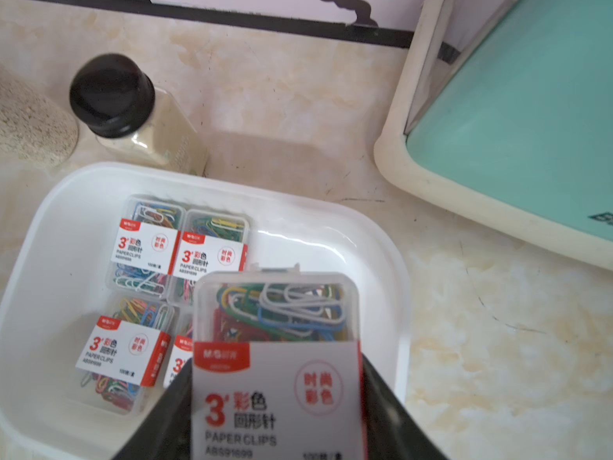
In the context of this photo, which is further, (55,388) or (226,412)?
(55,388)

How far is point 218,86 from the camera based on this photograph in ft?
0.821

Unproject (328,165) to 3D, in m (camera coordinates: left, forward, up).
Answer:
(-0.017, 0.238, 0.054)

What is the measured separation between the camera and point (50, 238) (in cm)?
16.9

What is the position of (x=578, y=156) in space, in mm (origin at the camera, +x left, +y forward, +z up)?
(-133, 147, 34)

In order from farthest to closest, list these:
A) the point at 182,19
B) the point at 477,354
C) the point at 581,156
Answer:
the point at 182,19
the point at 477,354
the point at 581,156

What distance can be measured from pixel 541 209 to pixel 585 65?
0.369ft

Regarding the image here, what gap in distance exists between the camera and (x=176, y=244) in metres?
0.196

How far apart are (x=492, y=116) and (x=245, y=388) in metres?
0.160

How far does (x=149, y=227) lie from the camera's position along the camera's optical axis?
0.195 metres

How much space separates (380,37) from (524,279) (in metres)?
0.245

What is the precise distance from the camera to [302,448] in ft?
0.247

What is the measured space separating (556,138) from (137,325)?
268 mm

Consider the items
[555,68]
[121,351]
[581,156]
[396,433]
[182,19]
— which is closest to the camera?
[396,433]

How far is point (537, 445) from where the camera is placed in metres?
0.205

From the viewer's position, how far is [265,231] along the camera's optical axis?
221 millimetres

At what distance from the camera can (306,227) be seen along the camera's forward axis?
20.4 centimetres

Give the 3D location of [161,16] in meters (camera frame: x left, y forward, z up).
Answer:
(0.165, 0.274, 0.226)

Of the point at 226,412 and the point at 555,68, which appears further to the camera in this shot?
the point at 555,68

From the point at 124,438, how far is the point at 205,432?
0.132m

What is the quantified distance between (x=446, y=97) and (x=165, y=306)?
22.2 centimetres

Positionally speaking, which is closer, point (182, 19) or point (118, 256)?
point (118, 256)

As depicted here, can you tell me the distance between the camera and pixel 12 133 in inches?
7.19
